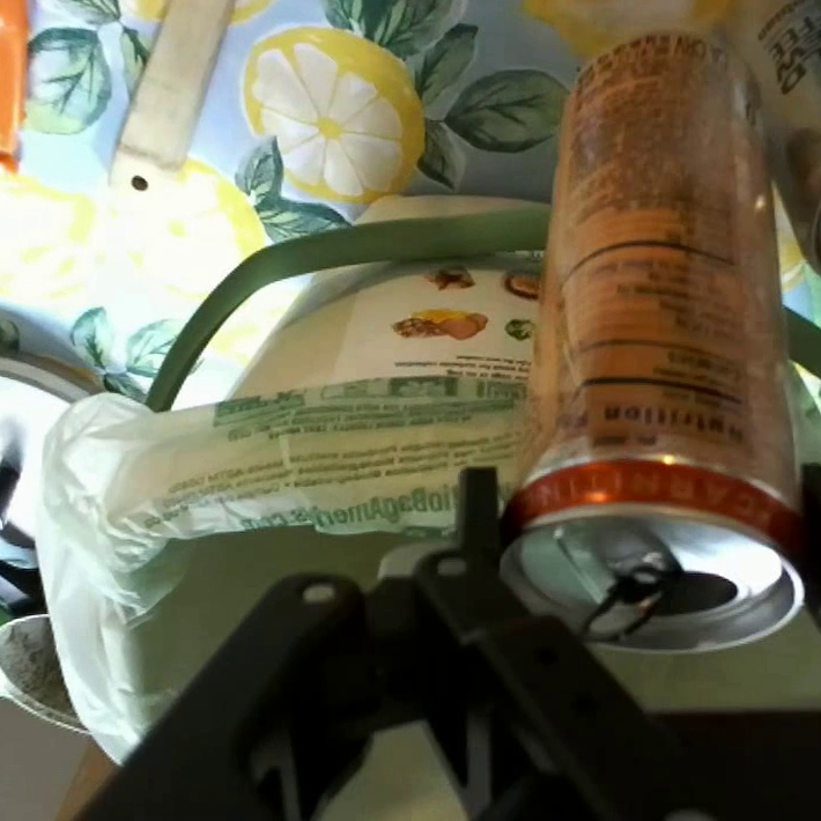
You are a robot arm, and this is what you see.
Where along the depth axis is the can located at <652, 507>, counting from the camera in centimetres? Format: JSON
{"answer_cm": 13.4}
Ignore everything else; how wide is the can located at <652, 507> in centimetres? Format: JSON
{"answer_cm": 4.7}
